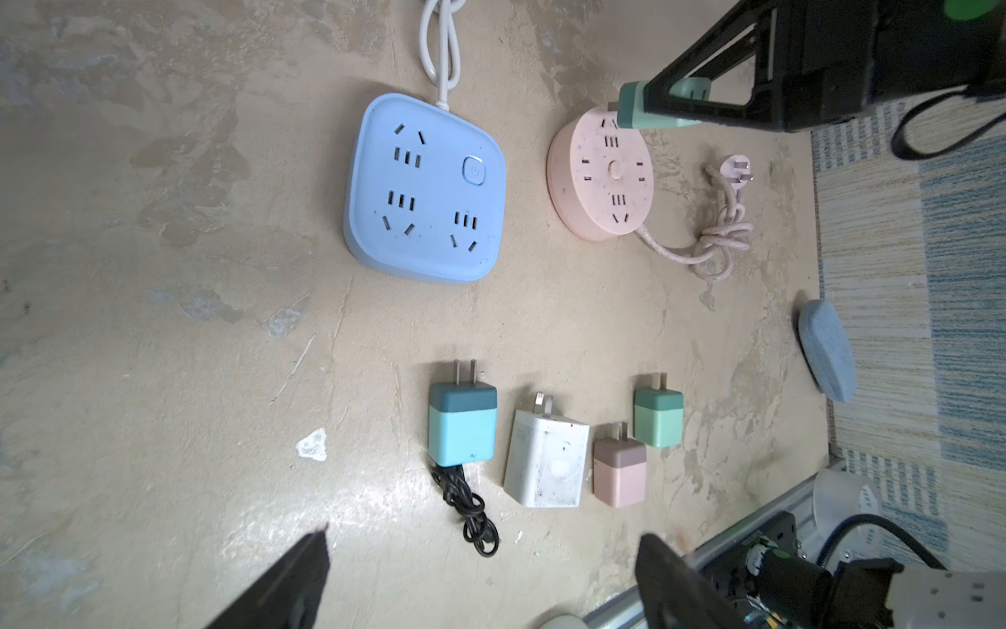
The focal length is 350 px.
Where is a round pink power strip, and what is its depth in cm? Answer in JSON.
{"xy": [599, 166], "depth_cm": 28.6}
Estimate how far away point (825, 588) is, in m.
0.345
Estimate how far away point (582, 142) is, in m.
0.279
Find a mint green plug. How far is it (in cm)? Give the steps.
Location: (658, 409)
Edge pixels: (634, 410), (682, 410)
Size in the image = 682 − 634 = 48 px
Physical size ≈ 4.6 cm
Depth = focal length × physical size ÷ size in the image = 350 × 4.6 ÷ 48 = 33.5 cm
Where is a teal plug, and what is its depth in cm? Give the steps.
Location: (462, 402)
Edge pixels: (429, 413), (496, 413)
Size in the image = 496 − 429 = 67 px
Physical size ≈ 4.4 cm
Depth = focal length × physical size ÷ size in the image = 350 × 4.4 ÷ 67 = 23.0 cm
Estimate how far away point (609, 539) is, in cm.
32.9
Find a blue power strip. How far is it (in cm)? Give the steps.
Location: (427, 175)
Edge pixels: (350, 174), (503, 206)
Size in the image = √((503 − 350)² + (206 − 174)²) = 156 px
Physical size ≈ 9.0 cm
Depth = focal length × physical size ÷ size in the image = 350 × 9.0 ÷ 156 = 20.2 cm
